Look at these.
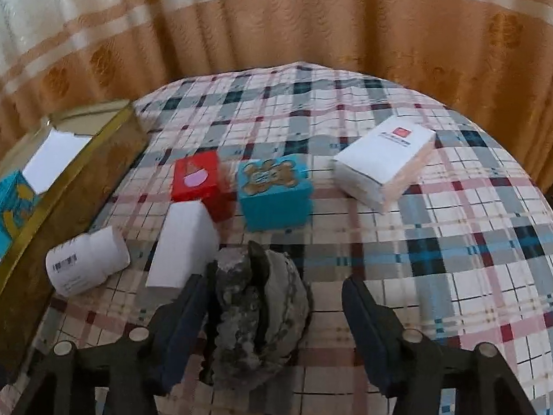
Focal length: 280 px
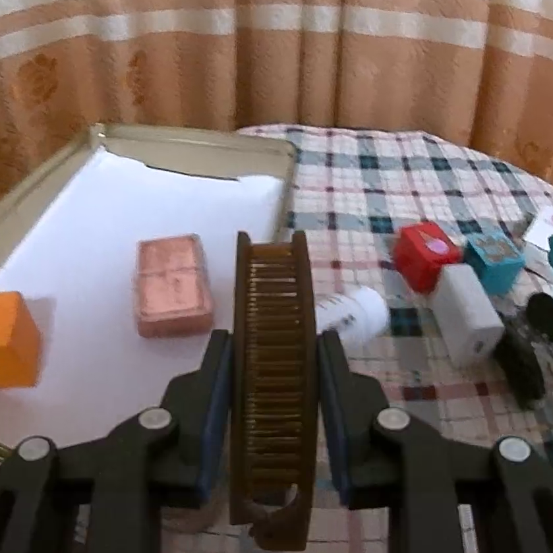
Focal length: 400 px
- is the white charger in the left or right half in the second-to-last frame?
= left
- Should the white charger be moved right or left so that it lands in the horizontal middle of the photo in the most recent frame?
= left
